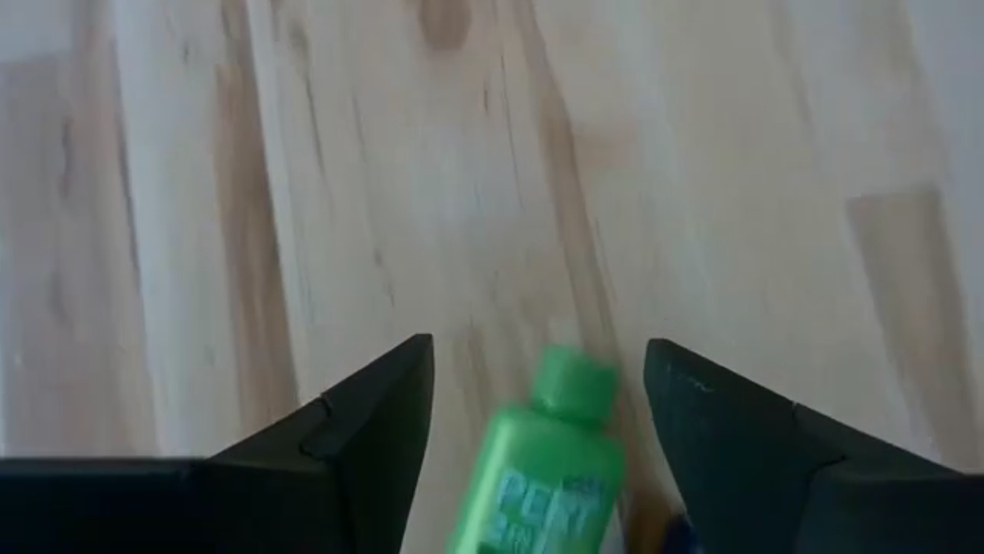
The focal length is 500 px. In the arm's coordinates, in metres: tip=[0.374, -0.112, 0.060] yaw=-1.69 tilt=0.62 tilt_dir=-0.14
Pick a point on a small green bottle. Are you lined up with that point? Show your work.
Small green bottle: at (541, 460)
Spot straight below the gripper: (530, 380)
Gap right in the image: about 0.002 m
Gap up in the image: about -0.021 m
Image right, in the arm's axes = (cos(yaw), sin(yaw)) = (cos(-1.69), sin(-1.69)) = (-0.119, -0.993)
Image up, in the arm's axes = (-sin(yaw), cos(yaw)) = (0.993, -0.119)
Move = gap right * image right + gap up * image up = 0.002 * (-0.119, -0.993) + (-0.021) * (0.993, -0.119) = (-0.021, 0.001) m
Target = tip + move = (0.374, -0.112) + (-0.021, 0.001) = (0.353, -0.111) m
Distance to move = sqrt((-0.021)^2 + 0.001^2) = 0.021 m
Lined up (within 0.02 m)? 0.021 >= 0.02, so no
